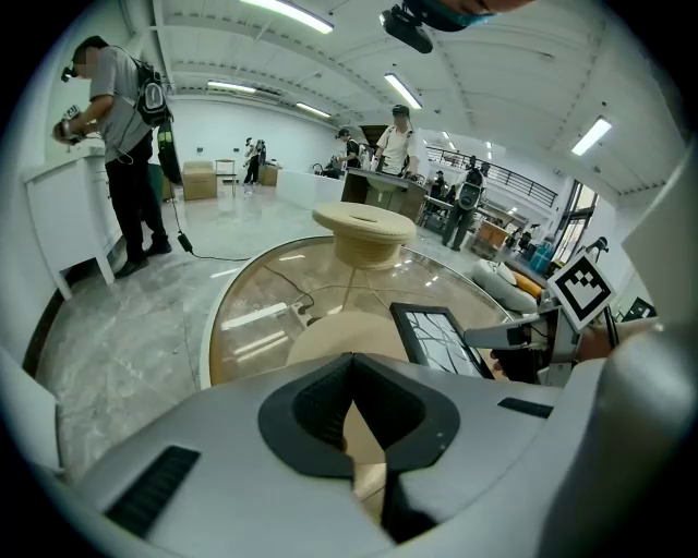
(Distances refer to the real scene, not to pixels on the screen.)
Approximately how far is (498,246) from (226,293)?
456.0 centimetres

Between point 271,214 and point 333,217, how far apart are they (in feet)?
7.180

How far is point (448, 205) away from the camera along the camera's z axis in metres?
3.401

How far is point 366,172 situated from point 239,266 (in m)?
1.492

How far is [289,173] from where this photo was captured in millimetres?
2795

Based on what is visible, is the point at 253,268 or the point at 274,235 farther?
the point at 274,235

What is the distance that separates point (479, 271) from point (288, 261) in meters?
2.078

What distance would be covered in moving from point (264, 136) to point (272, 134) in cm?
24.4

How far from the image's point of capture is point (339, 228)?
0.917 ft

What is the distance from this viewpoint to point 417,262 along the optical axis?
53.3 centimetres

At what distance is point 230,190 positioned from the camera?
307.2 centimetres

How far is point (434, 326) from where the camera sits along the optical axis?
0.231 meters

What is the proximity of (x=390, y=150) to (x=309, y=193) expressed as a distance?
1454mm

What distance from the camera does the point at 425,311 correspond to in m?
0.256

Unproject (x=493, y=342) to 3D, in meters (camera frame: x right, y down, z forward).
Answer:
(0.189, 0.089, 0.170)

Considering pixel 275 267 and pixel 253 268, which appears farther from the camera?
pixel 275 267

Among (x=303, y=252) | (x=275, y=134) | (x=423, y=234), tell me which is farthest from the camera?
(x=275, y=134)

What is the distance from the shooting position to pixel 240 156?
12.514 feet

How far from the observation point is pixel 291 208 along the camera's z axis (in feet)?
8.125

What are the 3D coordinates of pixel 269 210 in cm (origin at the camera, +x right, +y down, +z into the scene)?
(-119.1, -95.5, 217.2)

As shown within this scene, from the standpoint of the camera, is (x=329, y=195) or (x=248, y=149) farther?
(x=248, y=149)

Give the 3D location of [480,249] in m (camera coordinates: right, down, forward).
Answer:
(3.079, -0.645, 3.314)

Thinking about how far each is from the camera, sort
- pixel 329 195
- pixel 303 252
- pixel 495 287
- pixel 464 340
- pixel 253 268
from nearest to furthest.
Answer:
1. pixel 464 340
2. pixel 253 268
3. pixel 303 252
4. pixel 495 287
5. pixel 329 195
